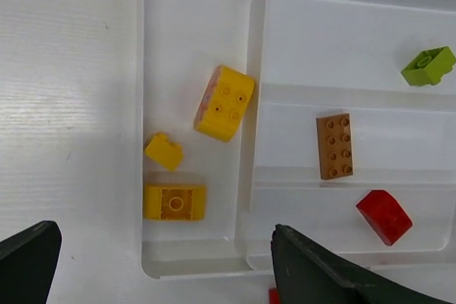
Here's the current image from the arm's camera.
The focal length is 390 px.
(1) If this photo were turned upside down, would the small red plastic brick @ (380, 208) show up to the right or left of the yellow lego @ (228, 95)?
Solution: Left.
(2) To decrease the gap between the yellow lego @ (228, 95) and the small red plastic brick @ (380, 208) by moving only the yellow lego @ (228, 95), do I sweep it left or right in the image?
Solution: Right.
